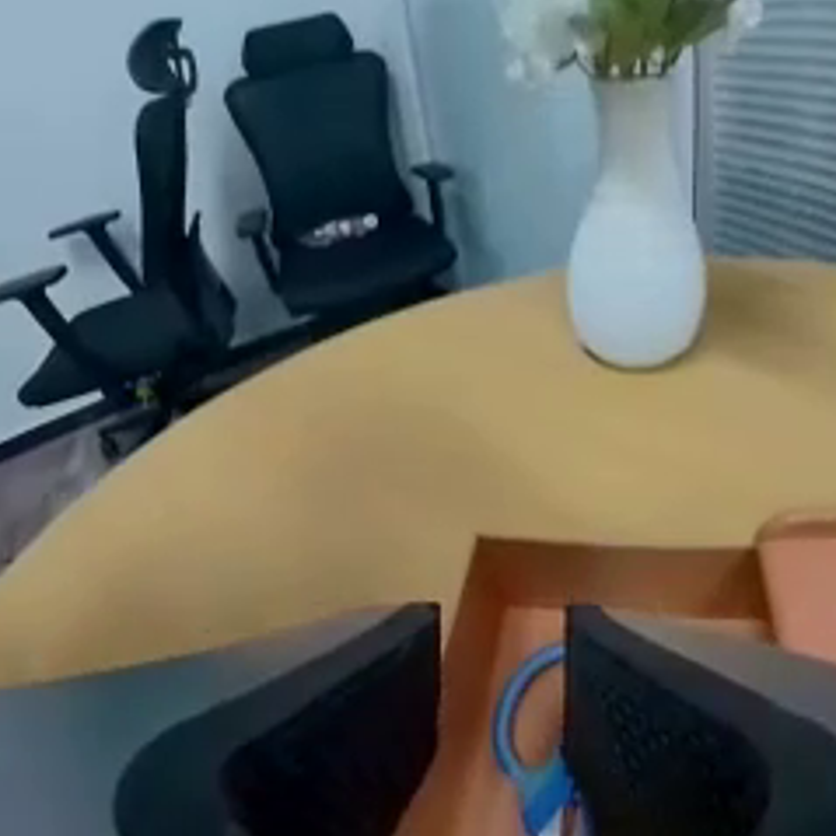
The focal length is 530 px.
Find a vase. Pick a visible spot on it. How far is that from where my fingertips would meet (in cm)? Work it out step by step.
Where the fingertips would meet: at (461, 598), depth ≈ 10.7 cm
Vase: at (634, 264), depth ≈ 34.1 cm
Forward = object depth − fingertip depth = 34.1 − 10.7 = 23.4 cm
Right of the fingertips ≈ 10.0 cm
Down from the fingertips ≈ -11.0 cm
Distance = √(forward² + right² + down²) = √(23.4² + 10.0² + (-11.0)²) = 27.7 cm
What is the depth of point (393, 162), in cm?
167.1
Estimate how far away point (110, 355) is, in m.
1.120
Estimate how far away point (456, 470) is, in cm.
32.1
